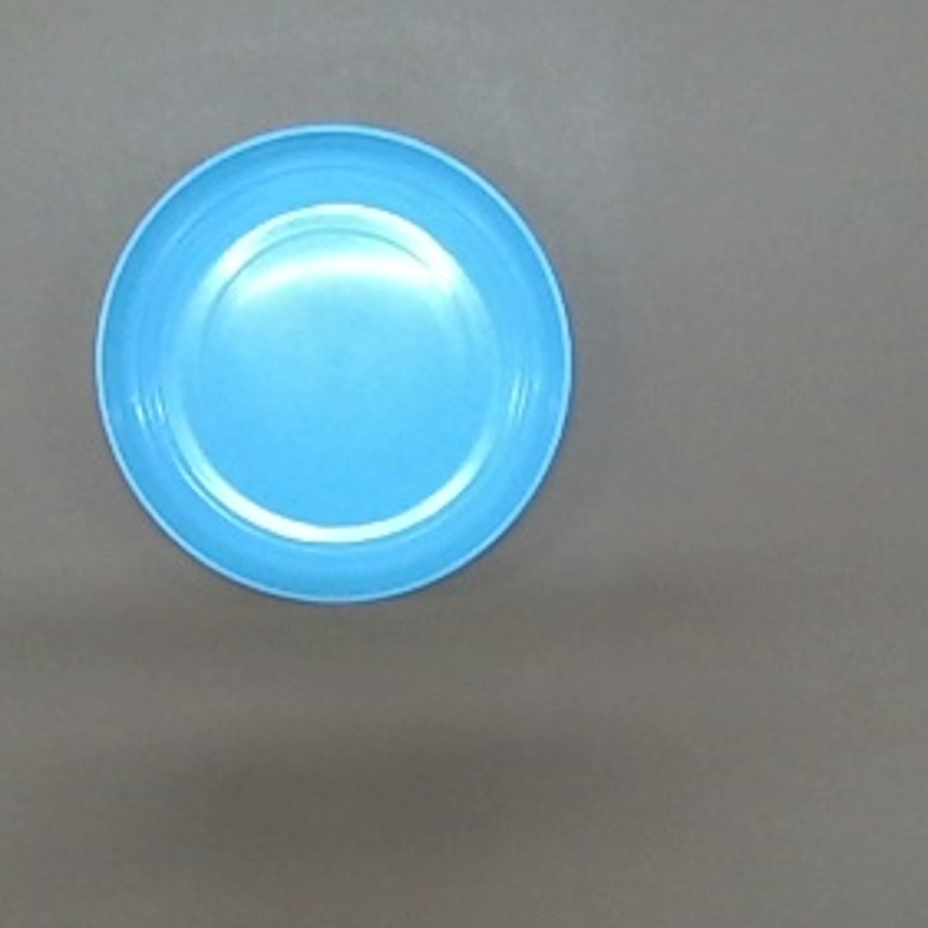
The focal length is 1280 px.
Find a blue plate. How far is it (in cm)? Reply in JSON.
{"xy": [335, 358], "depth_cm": 54.9}
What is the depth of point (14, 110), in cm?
53.6
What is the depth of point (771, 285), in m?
0.553
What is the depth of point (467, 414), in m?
0.553
